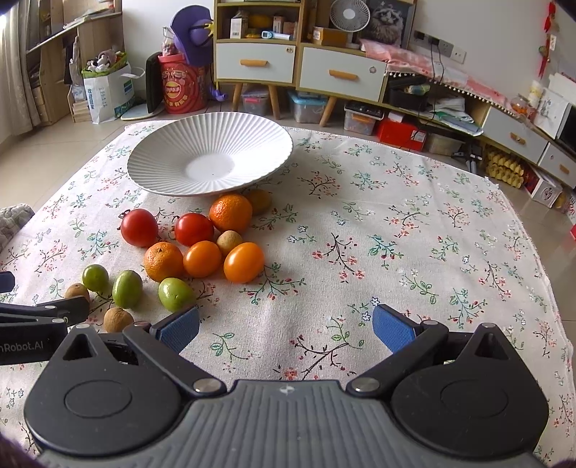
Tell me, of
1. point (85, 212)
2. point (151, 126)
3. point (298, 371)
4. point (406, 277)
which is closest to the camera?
point (298, 371)

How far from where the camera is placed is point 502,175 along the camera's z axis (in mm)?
1080

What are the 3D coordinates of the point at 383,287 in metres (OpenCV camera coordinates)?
(0.092, 0.040, 0.237)

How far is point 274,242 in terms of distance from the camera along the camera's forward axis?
0.26 metres

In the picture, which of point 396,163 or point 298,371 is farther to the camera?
point 396,163

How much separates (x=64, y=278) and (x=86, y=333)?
21.9 centimetres

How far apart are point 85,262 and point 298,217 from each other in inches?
9.36

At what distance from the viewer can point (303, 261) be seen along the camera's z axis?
24.8 centimetres

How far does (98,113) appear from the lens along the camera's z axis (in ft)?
3.78

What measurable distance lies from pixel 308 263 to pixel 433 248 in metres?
0.15

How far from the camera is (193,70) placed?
1.08 metres

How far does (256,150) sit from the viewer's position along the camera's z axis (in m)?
0.34

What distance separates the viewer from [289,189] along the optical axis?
0.32m

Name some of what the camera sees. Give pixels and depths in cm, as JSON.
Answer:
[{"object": "white plate", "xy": [211, 158], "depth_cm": 34.3}, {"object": "worktop", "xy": [396, 230], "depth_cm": 28.8}]

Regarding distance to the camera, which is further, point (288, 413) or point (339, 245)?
point (339, 245)

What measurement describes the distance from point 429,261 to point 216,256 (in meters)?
0.22

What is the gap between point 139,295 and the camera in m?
0.20

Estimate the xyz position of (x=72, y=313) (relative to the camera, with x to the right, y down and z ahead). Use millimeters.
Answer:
(-138, 45, 128)
